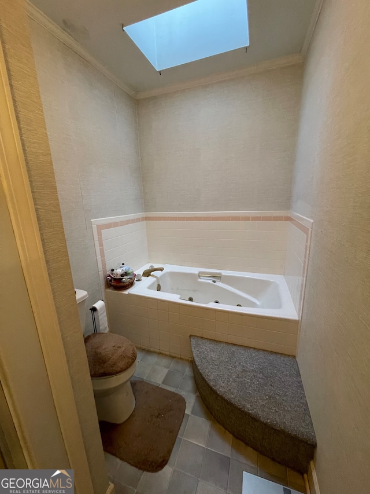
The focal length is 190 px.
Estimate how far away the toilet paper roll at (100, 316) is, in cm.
147.1
